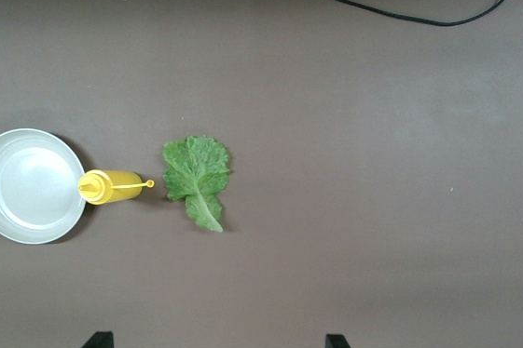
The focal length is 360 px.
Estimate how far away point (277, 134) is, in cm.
62.0
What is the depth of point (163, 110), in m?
0.619
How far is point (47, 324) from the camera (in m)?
0.664
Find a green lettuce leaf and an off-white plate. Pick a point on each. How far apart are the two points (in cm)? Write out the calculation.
Green lettuce leaf: at (198, 172), depth ≈ 61.0 cm
Off-white plate: at (27, 172), depth ≈ 62.7 cm
Offset in the image plane ≈ 30.2 cm
Depth offset = 62.7 − 61.0 = 1.7 cm
Distance = √(offset in the image plane² + depth offset²) = √(30.2² + 1.7²) = 30.2 cm
